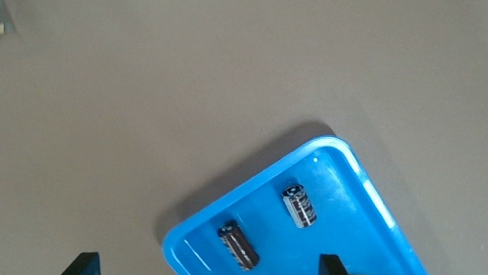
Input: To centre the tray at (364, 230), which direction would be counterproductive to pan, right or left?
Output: left
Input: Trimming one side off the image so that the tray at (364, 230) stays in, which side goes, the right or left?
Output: left
